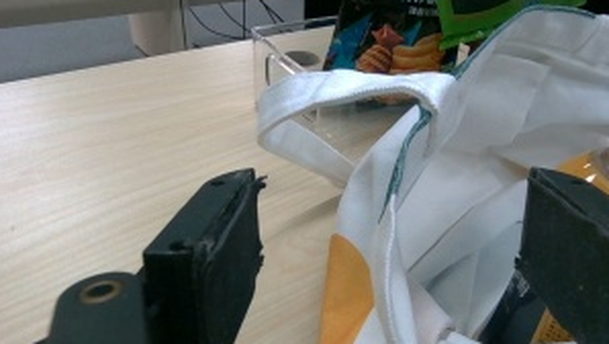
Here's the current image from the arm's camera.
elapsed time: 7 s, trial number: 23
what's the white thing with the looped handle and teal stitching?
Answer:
it's a fabric tote bag.
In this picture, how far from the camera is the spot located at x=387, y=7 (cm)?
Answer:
37.1 centimeters
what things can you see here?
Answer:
there's a white and orange tote bag, a clear plastic box, some snack packaging, a few cables and a light wood table.
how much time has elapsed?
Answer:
7 seconds
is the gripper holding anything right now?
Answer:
it doesn't look like it's gripping anything, though a white bag sits between its open fingers.
